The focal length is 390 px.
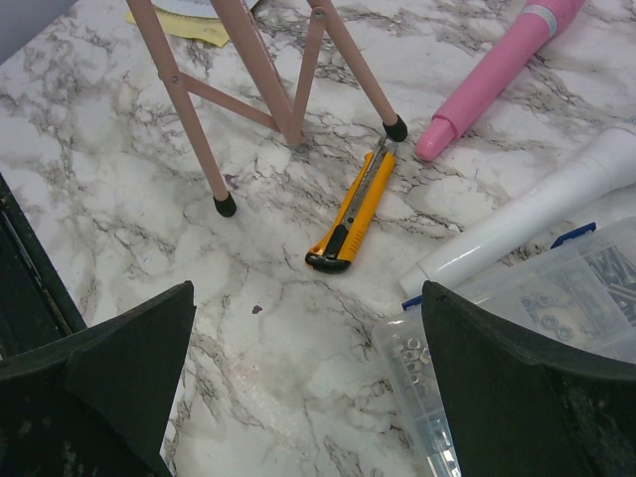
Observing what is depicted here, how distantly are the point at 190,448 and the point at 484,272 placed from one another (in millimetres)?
281

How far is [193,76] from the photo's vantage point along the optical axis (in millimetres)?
501

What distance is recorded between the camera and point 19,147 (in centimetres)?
53.6

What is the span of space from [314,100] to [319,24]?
0.560 feet

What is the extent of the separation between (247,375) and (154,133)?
1.049 feet

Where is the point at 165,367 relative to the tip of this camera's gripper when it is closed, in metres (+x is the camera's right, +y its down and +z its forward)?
(-0.043, 0.020, -0.027)

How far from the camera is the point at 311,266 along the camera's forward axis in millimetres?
341

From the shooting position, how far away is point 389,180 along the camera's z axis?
36.8 cm

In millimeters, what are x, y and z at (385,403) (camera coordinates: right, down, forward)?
(49, 124, 296)

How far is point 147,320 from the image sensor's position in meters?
0.110

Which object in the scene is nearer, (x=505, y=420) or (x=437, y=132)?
(x=505, y=420)

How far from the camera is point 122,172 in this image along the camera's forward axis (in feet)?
1.524

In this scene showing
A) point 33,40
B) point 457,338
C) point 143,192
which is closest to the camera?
point 457,338

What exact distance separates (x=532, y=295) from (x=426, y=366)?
90mm

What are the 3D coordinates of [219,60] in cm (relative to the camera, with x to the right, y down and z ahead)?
(-13.2, -23.4, 49.9)

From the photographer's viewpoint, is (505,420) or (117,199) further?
(117,199)

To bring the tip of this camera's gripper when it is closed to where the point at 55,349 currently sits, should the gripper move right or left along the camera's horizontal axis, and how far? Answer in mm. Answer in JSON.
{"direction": "left", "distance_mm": 54}

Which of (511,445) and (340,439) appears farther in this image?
(340,439)

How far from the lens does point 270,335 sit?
34.0 cm

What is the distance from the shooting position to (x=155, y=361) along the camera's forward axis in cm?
11.4

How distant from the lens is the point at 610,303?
24.9 centimetres

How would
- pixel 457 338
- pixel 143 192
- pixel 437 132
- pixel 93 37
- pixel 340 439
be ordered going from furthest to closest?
1. pixel 93 37
2. pixel 143 192
3. pixel 437 132
4. pixel 340 439
5. pixel 457 338

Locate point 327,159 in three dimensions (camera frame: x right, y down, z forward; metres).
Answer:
(0.006, -0.083, 0.396)

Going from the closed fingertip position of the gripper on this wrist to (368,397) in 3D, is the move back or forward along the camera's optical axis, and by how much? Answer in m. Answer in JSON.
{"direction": "forward", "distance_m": 0.151}

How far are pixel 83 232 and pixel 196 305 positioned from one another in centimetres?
18.6

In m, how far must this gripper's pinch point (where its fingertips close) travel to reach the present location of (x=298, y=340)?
0.194

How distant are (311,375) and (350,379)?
0.032 meters
